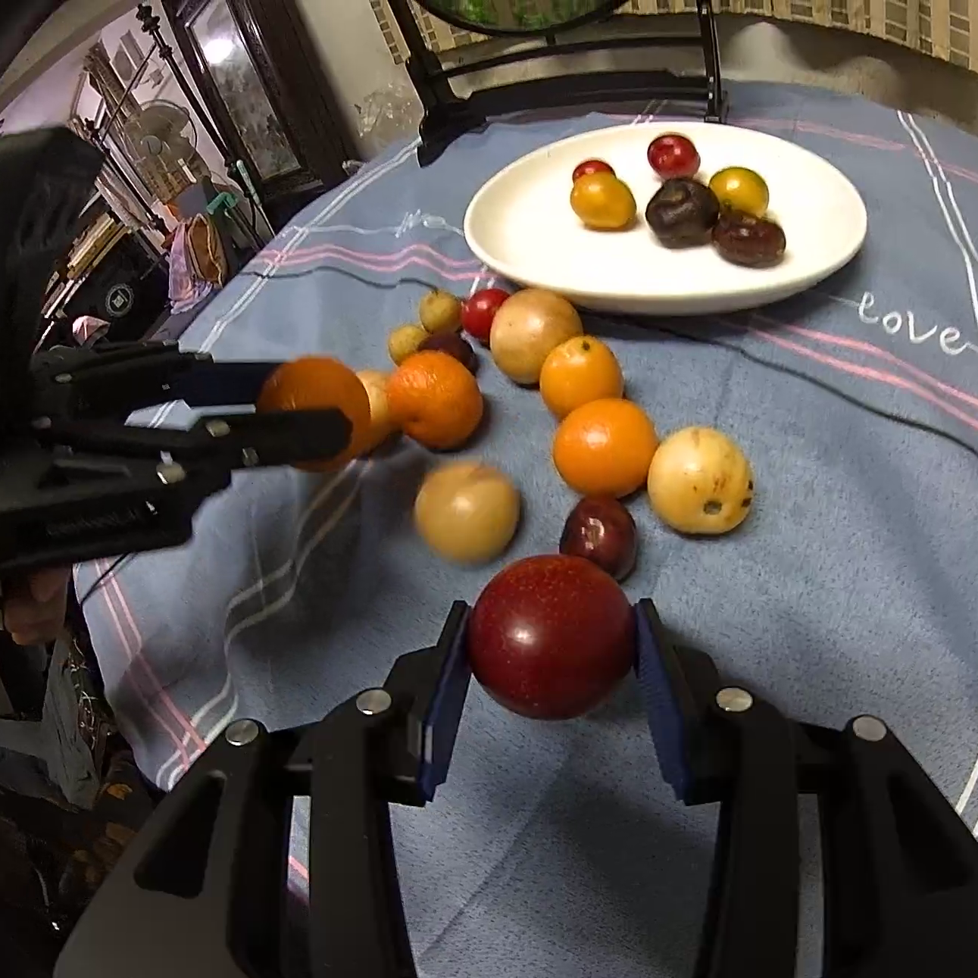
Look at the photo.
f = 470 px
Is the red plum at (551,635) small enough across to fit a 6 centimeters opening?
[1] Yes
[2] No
1

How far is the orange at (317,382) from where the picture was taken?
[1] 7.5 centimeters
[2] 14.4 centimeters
2

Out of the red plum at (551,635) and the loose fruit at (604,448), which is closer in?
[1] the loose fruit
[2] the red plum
2

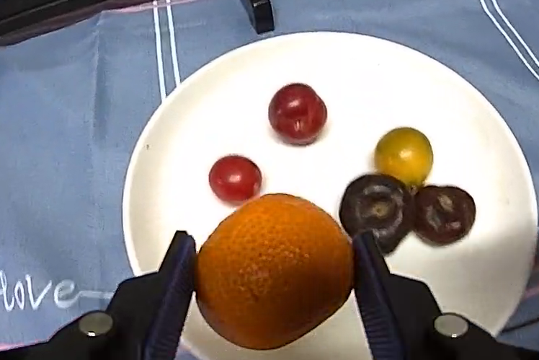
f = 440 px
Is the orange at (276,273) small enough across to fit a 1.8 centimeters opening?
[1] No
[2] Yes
1

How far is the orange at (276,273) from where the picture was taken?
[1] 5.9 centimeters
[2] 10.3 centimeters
2

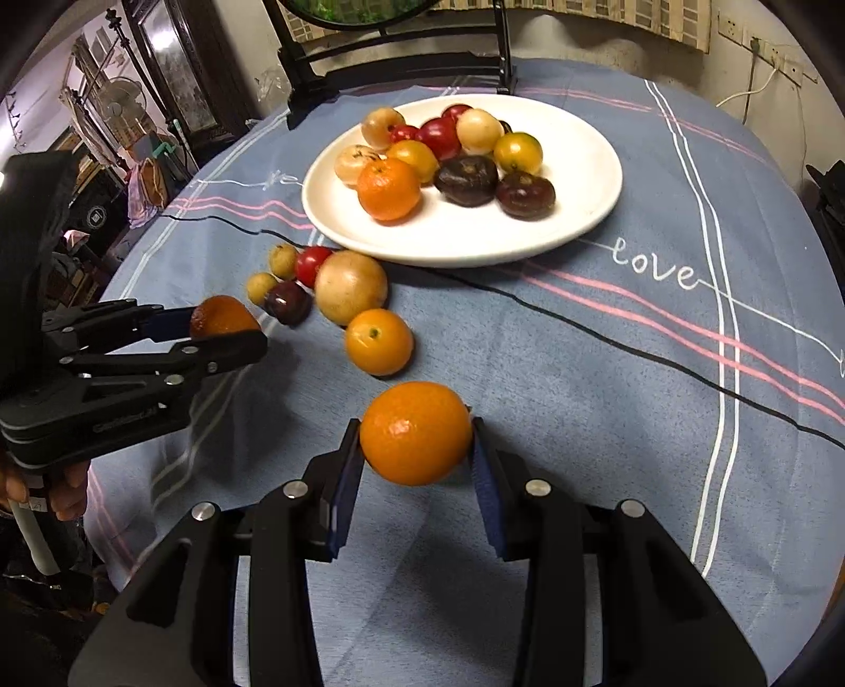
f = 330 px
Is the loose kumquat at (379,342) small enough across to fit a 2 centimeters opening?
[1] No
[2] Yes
1

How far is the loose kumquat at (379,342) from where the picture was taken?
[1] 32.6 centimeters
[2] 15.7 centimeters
2

